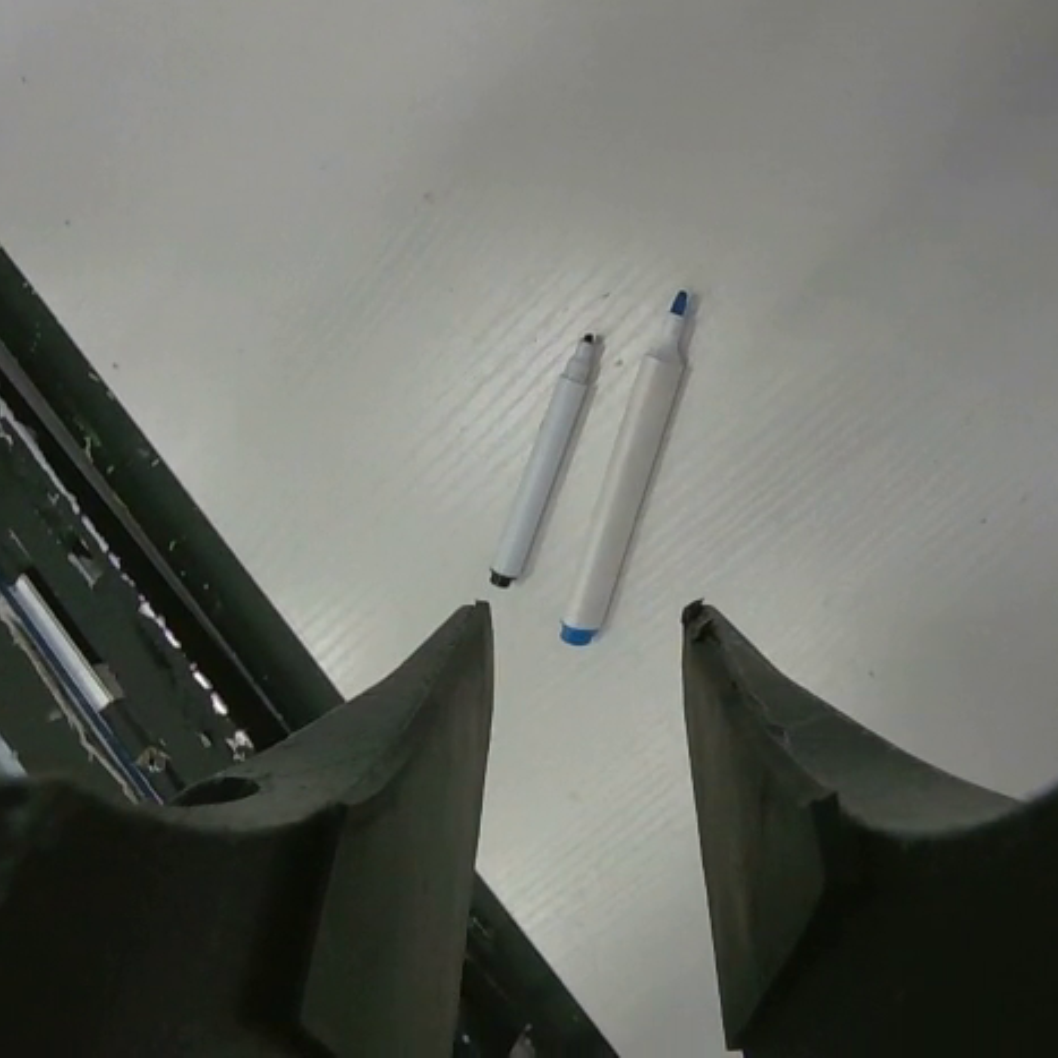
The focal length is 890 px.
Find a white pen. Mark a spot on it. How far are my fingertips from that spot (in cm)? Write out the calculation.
Where the fingertips would meet: pixel (587, 617), depth ≈ 14.9 cm
White pen: pixel (560, 422), depth ≈ 27.0 cm
Forward = object depth − fingertip depth = 27.0 − 14.9 = 12.1 cm
Right of the fingertips ≈ -1.0 cm
Down from the fingertips ≈ -4.6 cm
Distance = √(forward² + right² + down²) = √(12.1² + (-1.0)² + (-4.6)²) = 13.0 cm
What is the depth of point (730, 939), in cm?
9.8
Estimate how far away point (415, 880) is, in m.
0.082
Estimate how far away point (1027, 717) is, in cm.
23.7
